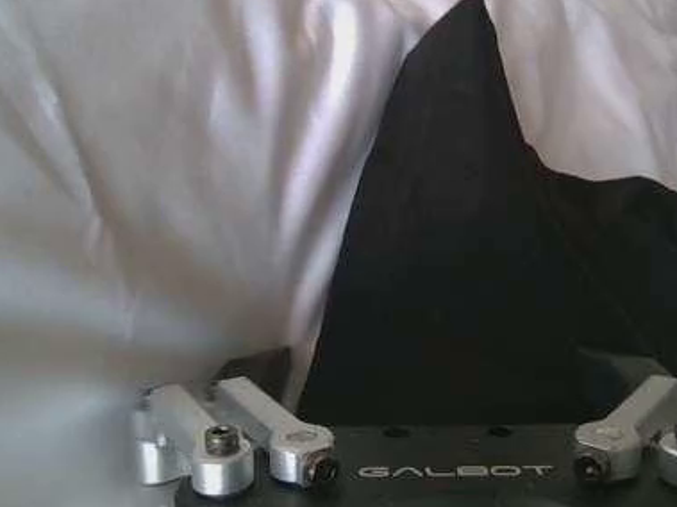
<question>How do pixel <368, 193> and pixel <49, 70> compare, which is closer to the camera?</question>
<answer>pixel <49, 70></answer>
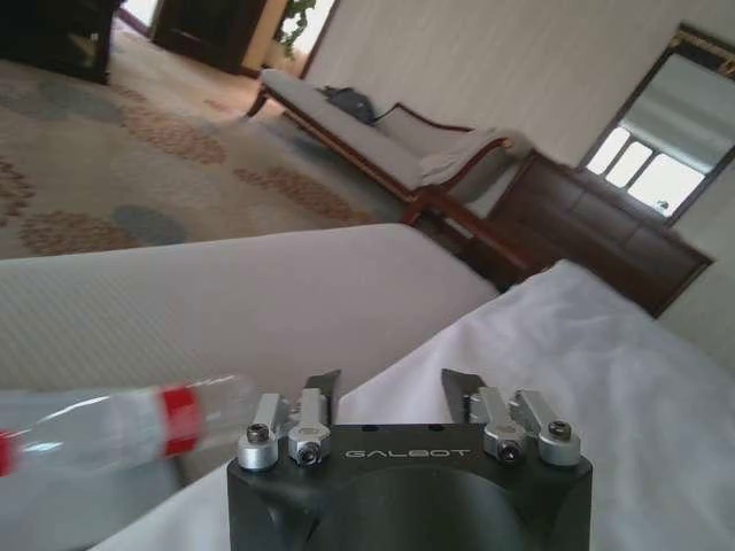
<question>How do pixel <185, 327> and pixel <708, 29> compare, which is closer to the camera?</question>
<answer>pixel <185, 327></answer>
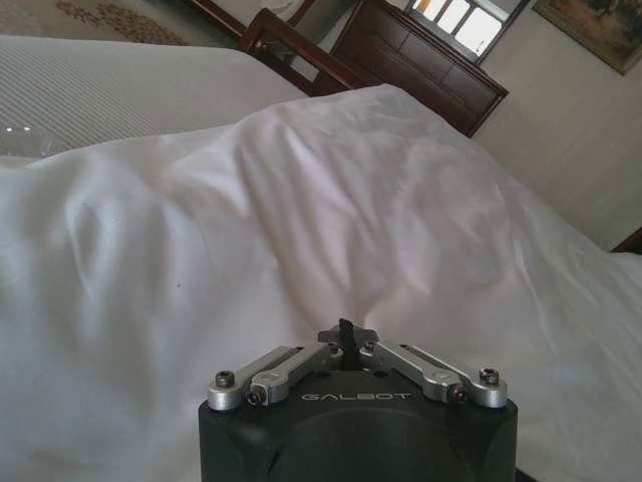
<question>How do pixel <473, 354> and pixel <423, 69> compare, which is closer to the camera?</question>
<answer>pixel <473, 354></answer>
